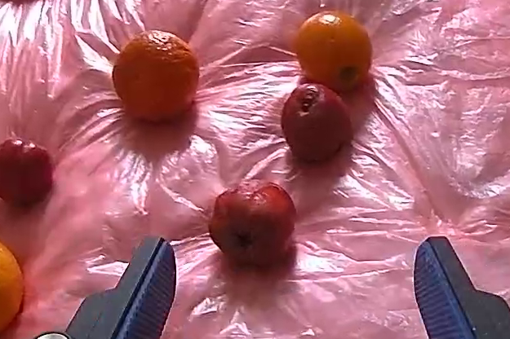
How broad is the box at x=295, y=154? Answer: No box visible
Give the pixel coordinates of a dark red apple. Answer: x=252, y=222
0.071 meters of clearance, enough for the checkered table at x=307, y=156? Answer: Not visible
